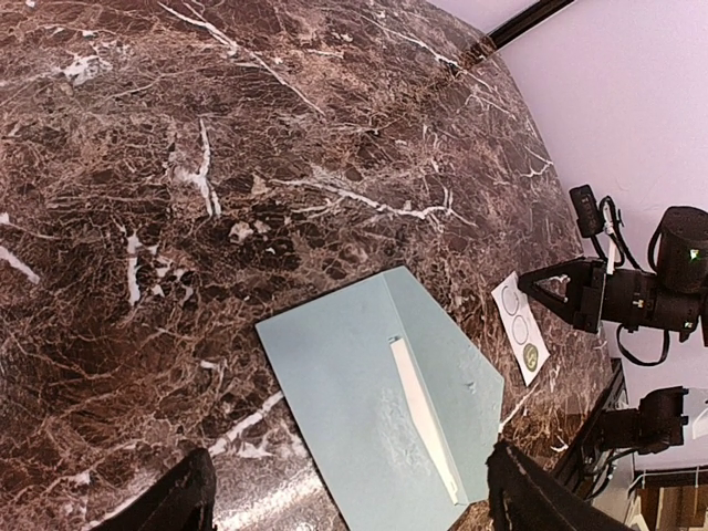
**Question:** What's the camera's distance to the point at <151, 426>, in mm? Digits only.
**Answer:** 166

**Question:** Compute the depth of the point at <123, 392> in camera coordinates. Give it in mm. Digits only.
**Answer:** 163

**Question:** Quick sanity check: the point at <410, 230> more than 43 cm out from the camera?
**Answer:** nope

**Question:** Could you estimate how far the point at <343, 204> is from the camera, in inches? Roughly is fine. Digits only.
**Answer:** 11

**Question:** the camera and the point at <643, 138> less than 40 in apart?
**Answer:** yep

